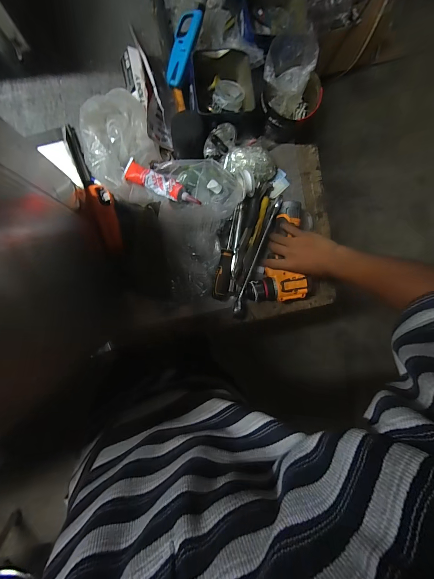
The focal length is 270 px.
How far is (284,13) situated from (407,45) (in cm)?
176.4

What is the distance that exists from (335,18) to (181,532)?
1929 mm

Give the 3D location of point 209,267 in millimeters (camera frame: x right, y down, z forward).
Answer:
(-15, -47, 577)

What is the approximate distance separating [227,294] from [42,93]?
567mm

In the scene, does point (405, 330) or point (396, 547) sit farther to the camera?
point (405, 330)

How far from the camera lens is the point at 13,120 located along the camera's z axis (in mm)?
550

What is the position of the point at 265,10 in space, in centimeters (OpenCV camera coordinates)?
(10.2, -58.6, 57.0)

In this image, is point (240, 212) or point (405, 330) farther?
point (240, 212)

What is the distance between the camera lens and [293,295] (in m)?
0.583

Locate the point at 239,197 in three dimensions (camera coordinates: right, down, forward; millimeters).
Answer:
(46, -185, 549)

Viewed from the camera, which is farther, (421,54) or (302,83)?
(421,54)

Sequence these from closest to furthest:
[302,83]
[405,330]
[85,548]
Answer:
[85,548] → [405,330] → [302,83]

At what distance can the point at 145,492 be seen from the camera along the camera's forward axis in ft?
0.971

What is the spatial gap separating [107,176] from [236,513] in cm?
56.0

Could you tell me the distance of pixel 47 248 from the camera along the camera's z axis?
0.461 metres

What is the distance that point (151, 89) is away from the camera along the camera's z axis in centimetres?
49.7

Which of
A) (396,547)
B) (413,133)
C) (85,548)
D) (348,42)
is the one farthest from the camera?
(413,133)

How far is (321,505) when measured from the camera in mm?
205

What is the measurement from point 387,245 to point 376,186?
1.248ft

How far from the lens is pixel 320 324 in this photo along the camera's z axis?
62.76 inches

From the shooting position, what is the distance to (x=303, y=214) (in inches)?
24.79

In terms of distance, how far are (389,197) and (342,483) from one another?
1811mm

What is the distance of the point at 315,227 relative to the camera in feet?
2.102
